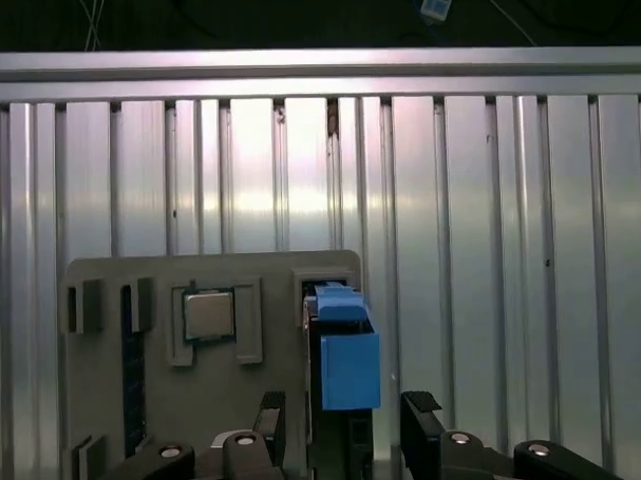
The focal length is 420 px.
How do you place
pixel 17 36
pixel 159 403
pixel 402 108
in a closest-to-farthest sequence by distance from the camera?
pixel 159 403, pixel 402 108, pixel 17 36

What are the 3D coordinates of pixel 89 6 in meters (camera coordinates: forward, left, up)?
(1.153, 0.640, 0.646)

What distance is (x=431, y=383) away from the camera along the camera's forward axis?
1.005 ft

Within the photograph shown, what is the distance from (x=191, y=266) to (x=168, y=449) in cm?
19.8

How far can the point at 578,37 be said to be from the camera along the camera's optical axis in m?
1.205

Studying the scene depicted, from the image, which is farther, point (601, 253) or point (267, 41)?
point (267, 41)

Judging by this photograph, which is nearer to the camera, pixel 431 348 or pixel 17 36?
pixel 431 348

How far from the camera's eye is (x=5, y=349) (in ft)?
0.970

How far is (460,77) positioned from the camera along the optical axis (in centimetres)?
31.9

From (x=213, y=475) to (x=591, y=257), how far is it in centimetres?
32.0

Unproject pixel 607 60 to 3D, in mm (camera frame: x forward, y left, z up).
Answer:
(320, -219, 137)

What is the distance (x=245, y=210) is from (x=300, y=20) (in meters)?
1.040

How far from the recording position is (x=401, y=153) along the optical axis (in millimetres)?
315

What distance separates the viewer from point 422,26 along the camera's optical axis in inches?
46.48

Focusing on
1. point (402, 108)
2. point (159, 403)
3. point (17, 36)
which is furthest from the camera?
point (17, 36)

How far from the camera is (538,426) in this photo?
0.309 metres

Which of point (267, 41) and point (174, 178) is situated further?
point (267, 41)

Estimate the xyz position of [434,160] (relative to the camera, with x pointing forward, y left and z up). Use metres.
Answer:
(0.316, -0.086, 0.059)

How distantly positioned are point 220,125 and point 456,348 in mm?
242

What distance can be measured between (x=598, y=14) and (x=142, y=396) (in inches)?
59.50

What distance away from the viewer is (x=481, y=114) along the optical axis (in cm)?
31.8

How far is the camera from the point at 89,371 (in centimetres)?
28.9

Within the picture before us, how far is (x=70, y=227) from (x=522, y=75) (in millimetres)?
357
